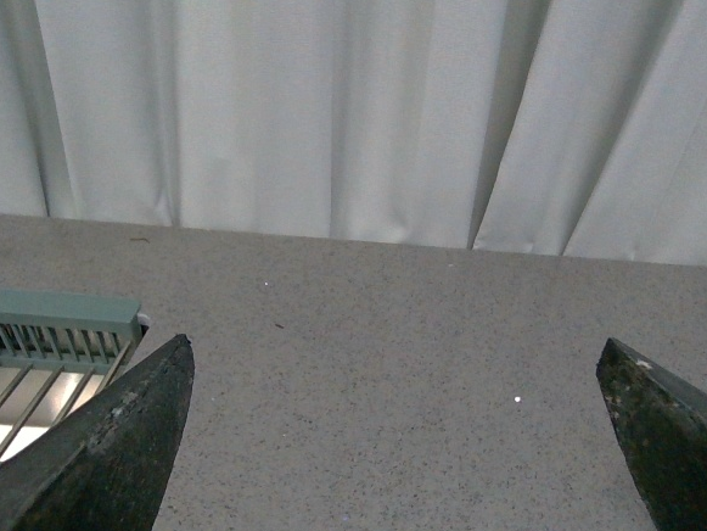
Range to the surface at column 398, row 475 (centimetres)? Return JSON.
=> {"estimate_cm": 37.8}
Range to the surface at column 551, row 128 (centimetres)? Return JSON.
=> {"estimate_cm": 55.7}
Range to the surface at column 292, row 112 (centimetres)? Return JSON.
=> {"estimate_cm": 56.3}
